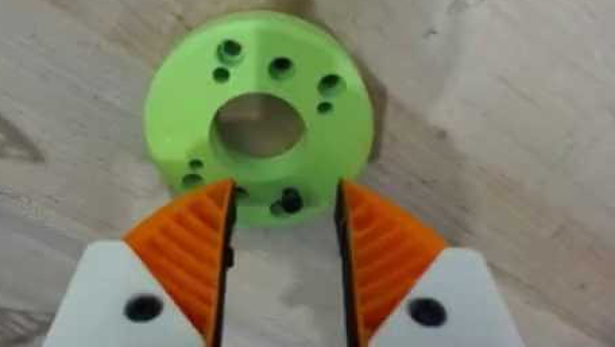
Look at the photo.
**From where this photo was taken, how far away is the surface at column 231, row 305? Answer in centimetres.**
26.4 centimetres

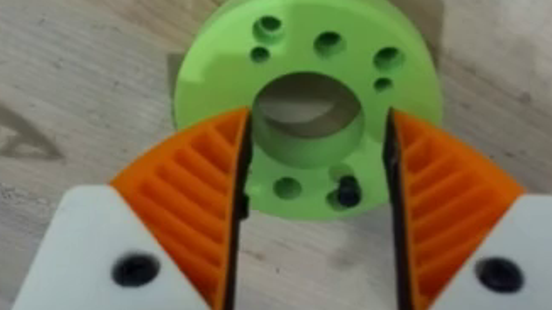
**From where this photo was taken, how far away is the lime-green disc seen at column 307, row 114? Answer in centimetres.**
21.9 centimetres

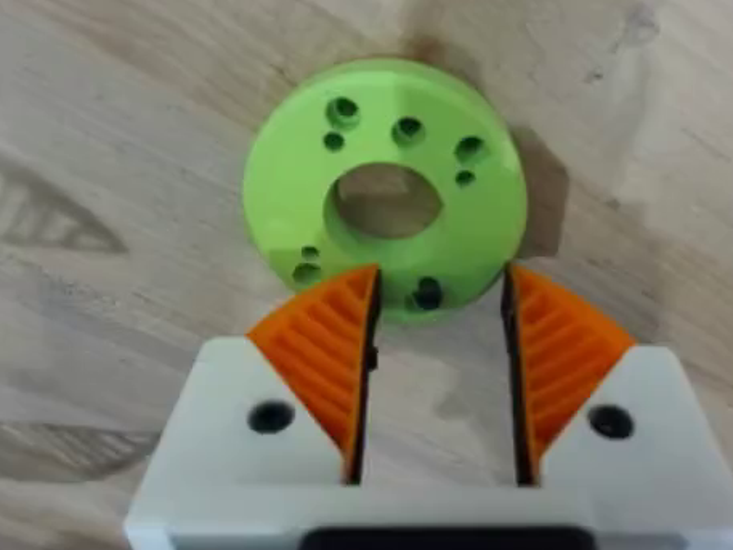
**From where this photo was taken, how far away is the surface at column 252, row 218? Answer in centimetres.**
19.6 centimetres

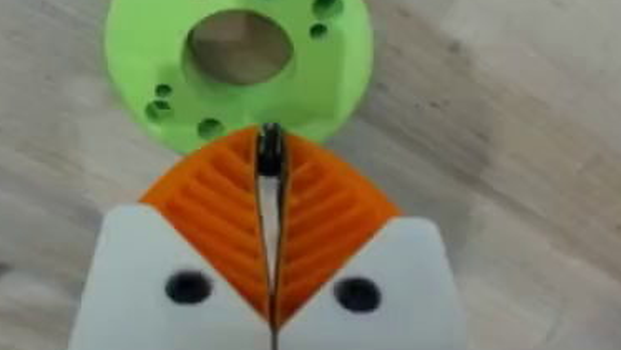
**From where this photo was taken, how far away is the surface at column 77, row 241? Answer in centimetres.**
27.0 centimetres

